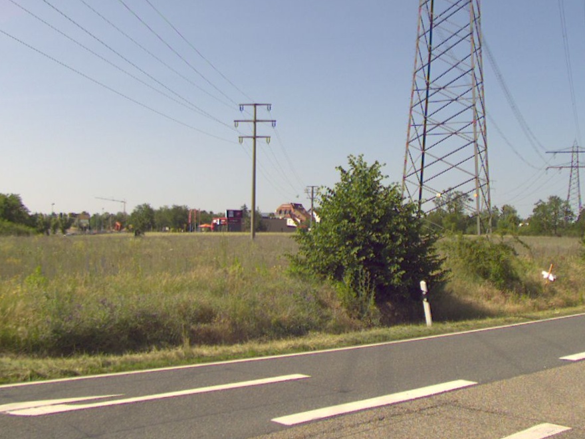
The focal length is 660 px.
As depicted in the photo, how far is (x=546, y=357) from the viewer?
10.2 meters

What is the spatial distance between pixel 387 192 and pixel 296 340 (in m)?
7.61

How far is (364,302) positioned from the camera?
16.6 m

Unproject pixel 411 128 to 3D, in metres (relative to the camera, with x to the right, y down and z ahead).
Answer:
(9.23, -6.78, 52.24)

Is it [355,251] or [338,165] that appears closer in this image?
[355,251]

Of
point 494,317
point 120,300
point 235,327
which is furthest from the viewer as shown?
point 494,317

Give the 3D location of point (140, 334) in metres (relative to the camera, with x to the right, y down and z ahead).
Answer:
(-2.69, 1.97, 11.51)

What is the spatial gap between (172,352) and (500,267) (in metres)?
17.4

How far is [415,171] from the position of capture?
51.7 meters

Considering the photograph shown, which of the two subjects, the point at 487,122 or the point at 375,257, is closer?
the point at 375,257

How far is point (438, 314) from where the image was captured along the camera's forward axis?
18049mm

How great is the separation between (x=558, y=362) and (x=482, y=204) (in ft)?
139

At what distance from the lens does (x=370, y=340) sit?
40.2 feet

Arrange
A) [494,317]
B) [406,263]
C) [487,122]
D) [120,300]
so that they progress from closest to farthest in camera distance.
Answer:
[120,300]
[494,317]
[406,263]
[487,122]

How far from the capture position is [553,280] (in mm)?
27762

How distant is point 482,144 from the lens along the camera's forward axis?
55.0m

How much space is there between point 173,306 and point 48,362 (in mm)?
4319

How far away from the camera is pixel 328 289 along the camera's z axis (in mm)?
16660

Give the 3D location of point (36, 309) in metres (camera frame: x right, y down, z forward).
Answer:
(-4.20, 1.42, 10.66)

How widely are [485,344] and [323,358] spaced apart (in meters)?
3.49

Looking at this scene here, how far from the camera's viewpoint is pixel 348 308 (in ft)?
53.8

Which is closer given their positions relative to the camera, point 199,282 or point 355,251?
point 199,282

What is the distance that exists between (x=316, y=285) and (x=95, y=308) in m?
6.89
